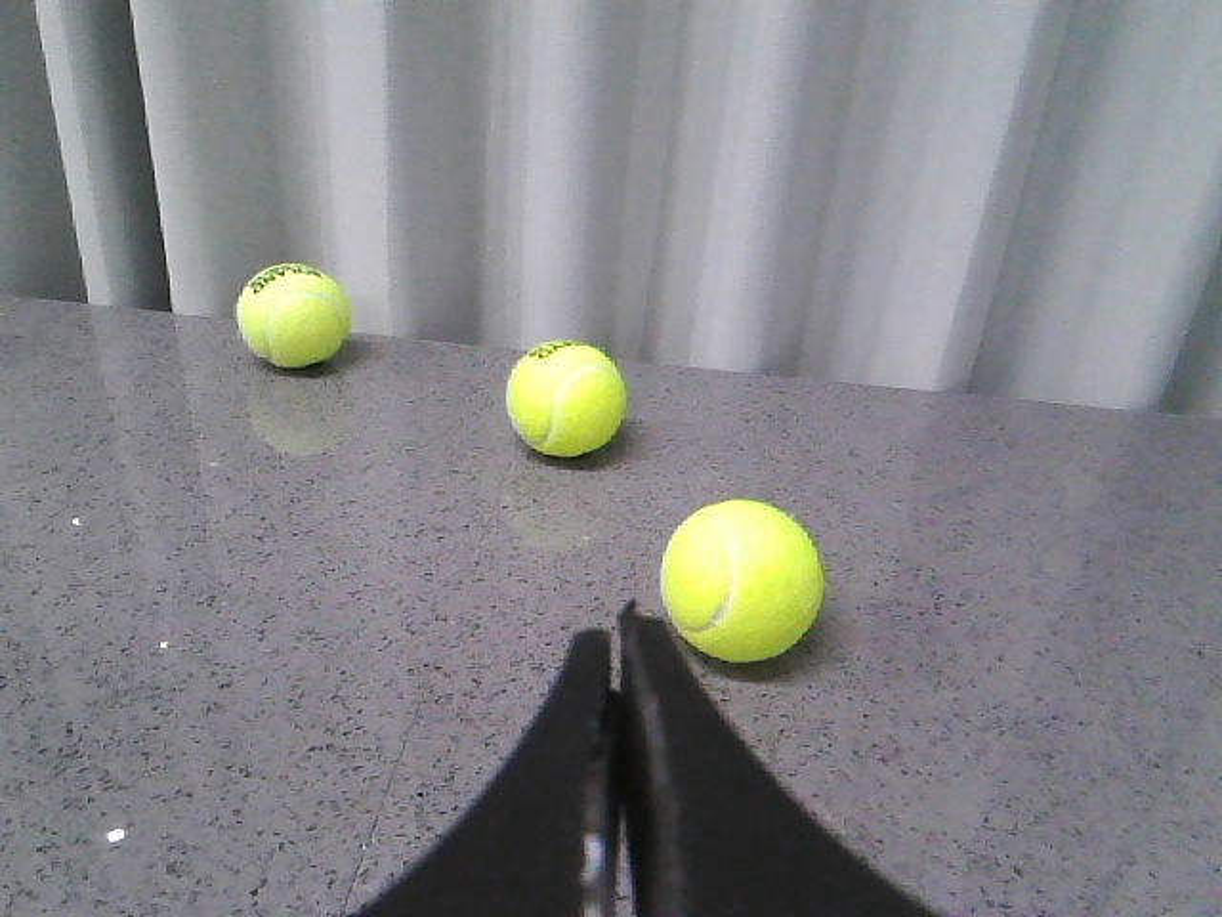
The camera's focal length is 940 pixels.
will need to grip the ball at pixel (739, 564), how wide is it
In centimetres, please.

6.6 centimetres

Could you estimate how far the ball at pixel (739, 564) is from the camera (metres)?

0.370 metres

